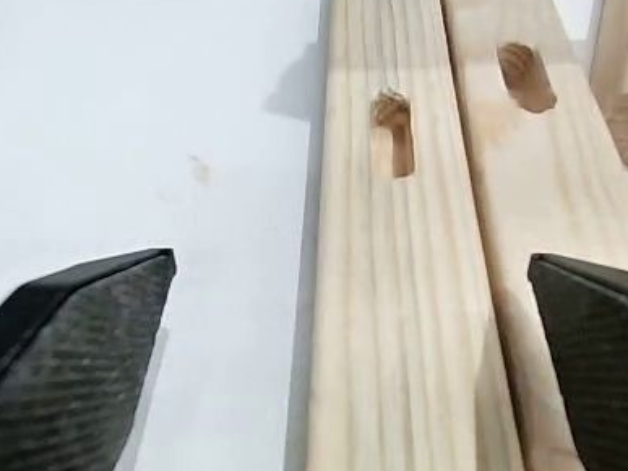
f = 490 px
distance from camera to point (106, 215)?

approx. 14.6 cm

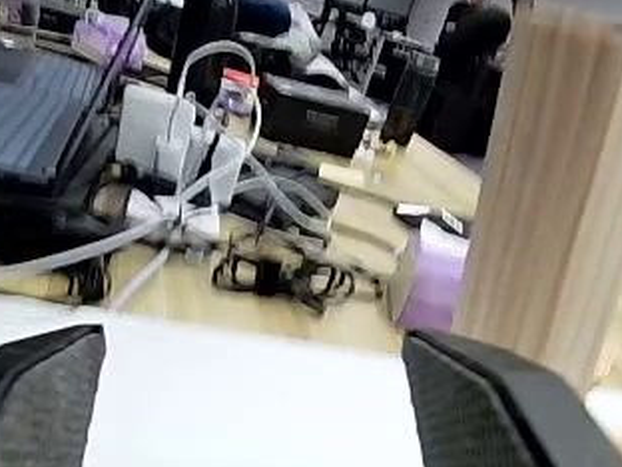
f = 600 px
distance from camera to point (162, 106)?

approx. 65.1 cm

